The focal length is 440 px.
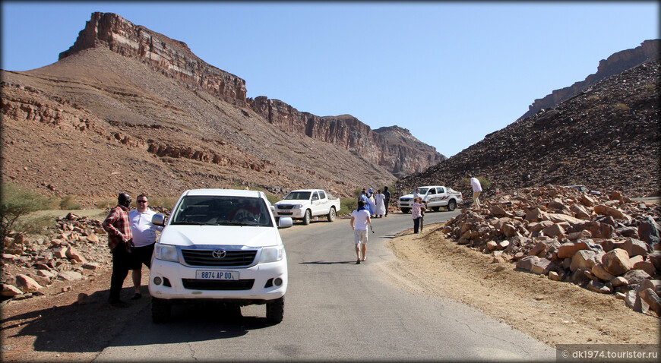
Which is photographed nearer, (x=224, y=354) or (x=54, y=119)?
(x=224, y=354)

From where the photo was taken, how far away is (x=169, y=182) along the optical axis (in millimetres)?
45031

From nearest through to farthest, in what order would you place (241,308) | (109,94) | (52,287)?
(241,308) < (52,287) < (109,94)

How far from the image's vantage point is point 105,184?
3819 centimetres

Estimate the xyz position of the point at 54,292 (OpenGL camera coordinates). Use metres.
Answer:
(-4.94, -1.99, -7.93)

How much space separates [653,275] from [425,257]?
6169mm

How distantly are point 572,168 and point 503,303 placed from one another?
3084 centimetres

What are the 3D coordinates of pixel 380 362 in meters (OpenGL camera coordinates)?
(0.51, -1.87, -4.58)

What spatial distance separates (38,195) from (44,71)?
59214mm

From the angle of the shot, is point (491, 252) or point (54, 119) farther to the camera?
point (54, 119)

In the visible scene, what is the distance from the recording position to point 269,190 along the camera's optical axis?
54.2 meters

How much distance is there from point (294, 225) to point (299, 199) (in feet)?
5.98

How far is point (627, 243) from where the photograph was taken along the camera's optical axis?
28.2ft

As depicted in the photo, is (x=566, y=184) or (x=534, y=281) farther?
(x=566, y=184)

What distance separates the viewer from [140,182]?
4153 cm

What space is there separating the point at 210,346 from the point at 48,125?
45557mm

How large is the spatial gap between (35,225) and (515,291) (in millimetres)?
12898

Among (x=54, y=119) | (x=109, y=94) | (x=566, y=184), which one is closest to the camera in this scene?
(x=566, y=184)

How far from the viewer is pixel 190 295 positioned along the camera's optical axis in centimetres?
548

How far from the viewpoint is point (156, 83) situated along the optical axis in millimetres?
78625

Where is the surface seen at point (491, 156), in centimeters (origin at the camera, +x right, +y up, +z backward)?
(1582, 251, -4362)

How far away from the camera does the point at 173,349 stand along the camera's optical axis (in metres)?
4.90

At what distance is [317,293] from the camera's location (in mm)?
7996
